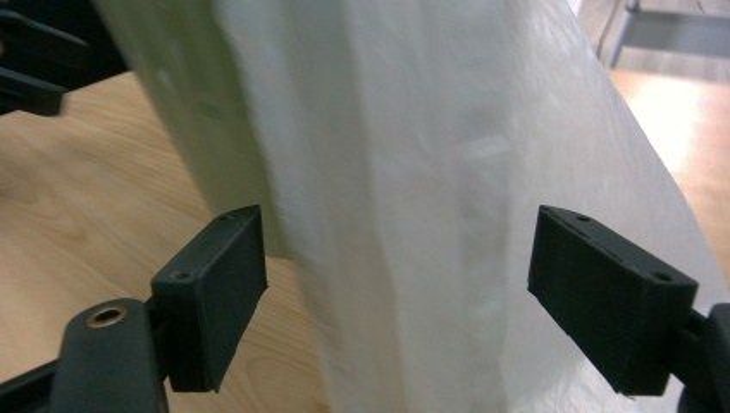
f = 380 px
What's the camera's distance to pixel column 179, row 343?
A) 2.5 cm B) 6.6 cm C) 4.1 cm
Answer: B
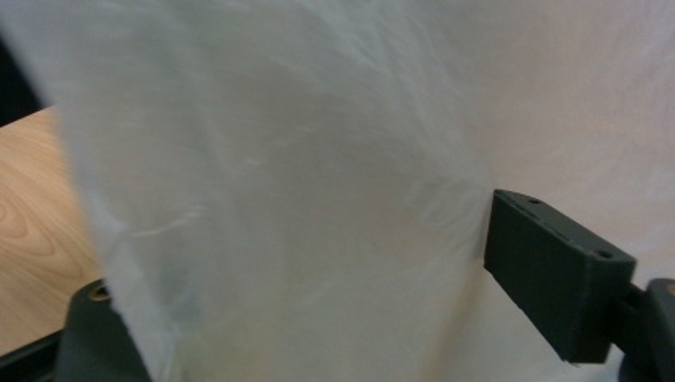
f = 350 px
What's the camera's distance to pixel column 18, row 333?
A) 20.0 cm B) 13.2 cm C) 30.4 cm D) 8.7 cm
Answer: A
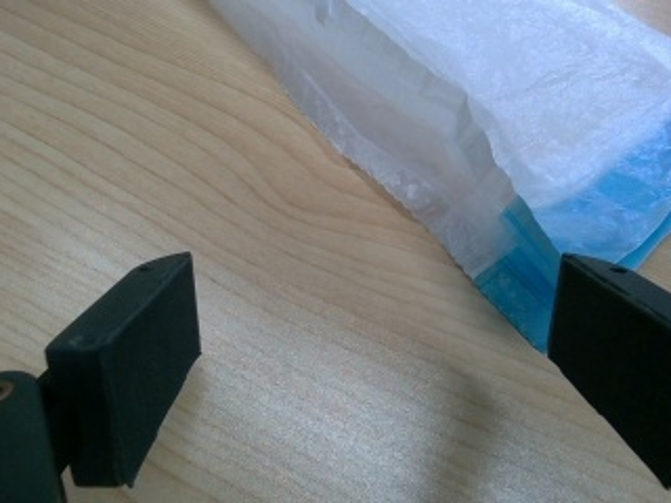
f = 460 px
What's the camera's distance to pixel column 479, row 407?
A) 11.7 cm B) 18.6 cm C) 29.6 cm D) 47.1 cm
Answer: A
